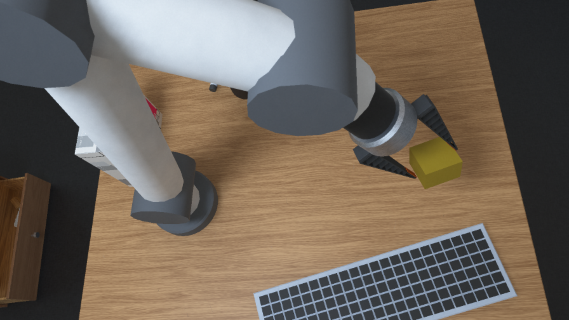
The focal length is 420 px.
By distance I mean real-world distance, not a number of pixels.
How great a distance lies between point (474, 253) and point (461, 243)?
0.03 metres

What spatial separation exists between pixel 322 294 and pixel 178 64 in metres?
0.55

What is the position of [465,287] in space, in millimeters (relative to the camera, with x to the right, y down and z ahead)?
(307, 218, 711)

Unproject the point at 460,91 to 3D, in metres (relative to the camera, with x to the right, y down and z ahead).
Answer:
(0.361, -0.142, 0.860)

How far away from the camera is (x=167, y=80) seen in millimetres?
991

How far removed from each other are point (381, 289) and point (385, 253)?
65 millimetres

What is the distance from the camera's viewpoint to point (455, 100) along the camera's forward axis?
2.803 ft

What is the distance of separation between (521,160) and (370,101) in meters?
1.48

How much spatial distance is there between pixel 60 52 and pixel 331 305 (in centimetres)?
60.9

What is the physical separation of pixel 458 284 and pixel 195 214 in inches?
19.53

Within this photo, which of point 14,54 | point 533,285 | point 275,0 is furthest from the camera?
point 533,285

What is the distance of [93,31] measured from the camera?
0.29 meters

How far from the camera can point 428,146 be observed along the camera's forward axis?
596 millimetres

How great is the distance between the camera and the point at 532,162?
1641mm

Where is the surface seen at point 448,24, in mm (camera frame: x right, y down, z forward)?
(361, -298, 920)

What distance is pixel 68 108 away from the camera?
39.6cm

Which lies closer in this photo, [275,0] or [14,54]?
[14,54]

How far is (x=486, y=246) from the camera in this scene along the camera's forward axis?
2.393 feet

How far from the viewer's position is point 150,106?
904mm

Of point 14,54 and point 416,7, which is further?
point 416,7

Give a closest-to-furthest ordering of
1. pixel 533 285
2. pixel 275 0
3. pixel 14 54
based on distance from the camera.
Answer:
pixel 14 54
pixel 275 0
pixel 533 285

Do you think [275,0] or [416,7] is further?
[416,7]

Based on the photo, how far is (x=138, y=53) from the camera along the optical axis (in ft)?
1.04
